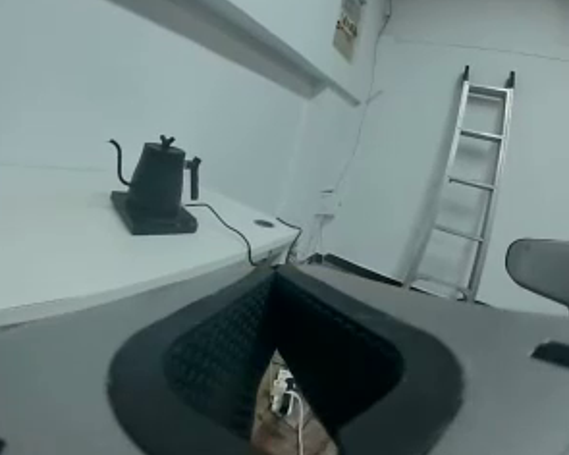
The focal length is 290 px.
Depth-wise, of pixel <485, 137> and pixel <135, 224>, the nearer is pixel <135, 224>.
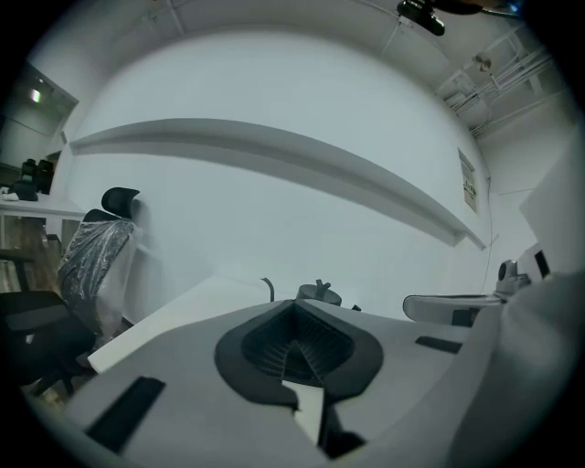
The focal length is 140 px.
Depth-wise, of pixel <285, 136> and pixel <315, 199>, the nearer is pixel <285, 136>.
